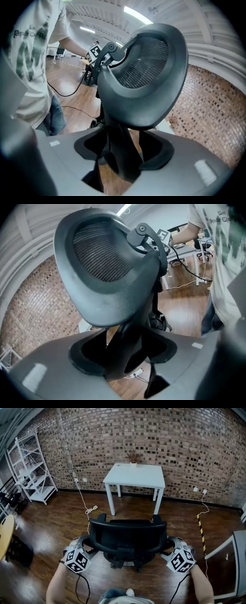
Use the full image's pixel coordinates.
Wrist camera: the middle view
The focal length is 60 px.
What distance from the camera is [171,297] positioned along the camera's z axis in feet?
3.682

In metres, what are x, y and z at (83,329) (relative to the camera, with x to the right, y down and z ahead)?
(-0.648, 0.455, 0.891)

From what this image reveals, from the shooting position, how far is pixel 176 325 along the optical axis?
77.2 centimetres

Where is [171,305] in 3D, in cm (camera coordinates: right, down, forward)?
(93.9, 8.2, 102.3)

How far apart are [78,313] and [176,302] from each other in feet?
6.803

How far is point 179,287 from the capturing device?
112.2cm

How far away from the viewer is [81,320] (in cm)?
123.8

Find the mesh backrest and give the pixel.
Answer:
[103, 276]

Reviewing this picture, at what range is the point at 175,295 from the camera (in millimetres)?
1100

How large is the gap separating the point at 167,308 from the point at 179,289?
0.571 meters

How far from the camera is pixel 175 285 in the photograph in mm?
1250

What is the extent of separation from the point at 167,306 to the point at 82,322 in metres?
1.743

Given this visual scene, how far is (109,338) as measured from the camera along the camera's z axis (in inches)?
59.25

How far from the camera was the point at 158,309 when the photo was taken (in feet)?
3.859

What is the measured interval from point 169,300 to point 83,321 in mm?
1819
